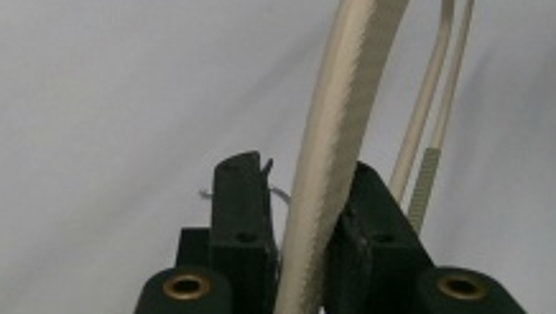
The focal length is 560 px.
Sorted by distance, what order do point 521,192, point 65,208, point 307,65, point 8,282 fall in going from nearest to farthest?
point 8,282 < point 65,208 < point 521,192 < point 307,65

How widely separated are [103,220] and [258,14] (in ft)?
0.65

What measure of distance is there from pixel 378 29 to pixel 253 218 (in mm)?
34

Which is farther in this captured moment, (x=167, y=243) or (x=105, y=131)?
(x=105, y=131)

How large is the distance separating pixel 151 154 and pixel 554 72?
0.26 metres

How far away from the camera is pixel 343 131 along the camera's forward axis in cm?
7.9

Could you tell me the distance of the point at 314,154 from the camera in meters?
0.08

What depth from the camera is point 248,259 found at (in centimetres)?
7.7

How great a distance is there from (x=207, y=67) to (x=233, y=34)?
3.9 cm

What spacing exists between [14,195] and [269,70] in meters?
0.17

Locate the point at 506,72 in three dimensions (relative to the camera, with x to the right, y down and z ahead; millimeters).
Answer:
(144, -53, 365)

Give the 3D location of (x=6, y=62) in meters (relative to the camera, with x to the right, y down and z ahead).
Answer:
(-0.175, -0.061, 0.345)

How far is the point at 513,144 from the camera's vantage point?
0.32 meters

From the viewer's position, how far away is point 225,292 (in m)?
0.07

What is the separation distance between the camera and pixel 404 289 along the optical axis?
77 mm

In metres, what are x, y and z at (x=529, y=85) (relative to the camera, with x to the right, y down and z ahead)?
(0.156, -0.044, 0.359)

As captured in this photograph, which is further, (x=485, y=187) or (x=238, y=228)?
(x=485, y=187)

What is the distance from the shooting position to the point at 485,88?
1.162 ft

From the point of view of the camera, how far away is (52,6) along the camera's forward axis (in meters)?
0.39

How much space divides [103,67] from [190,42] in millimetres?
60

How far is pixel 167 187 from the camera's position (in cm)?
28.7

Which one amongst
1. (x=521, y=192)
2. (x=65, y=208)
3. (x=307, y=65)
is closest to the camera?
(x=65, y=208)
